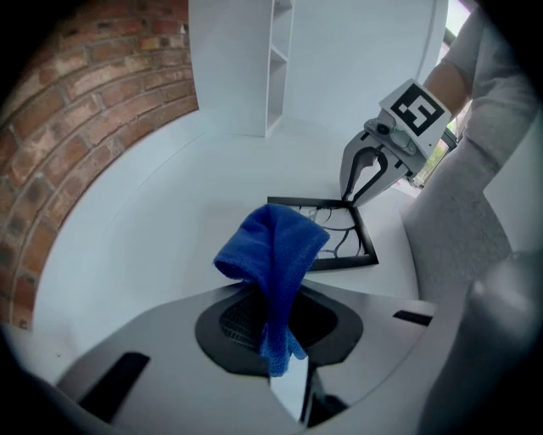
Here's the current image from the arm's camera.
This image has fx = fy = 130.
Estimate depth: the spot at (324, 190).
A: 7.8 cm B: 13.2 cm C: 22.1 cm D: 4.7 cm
C
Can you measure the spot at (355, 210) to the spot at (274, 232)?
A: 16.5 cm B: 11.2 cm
A
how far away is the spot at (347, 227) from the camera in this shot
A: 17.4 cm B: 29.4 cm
A
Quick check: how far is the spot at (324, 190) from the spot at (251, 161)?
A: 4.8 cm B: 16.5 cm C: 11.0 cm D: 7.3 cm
B
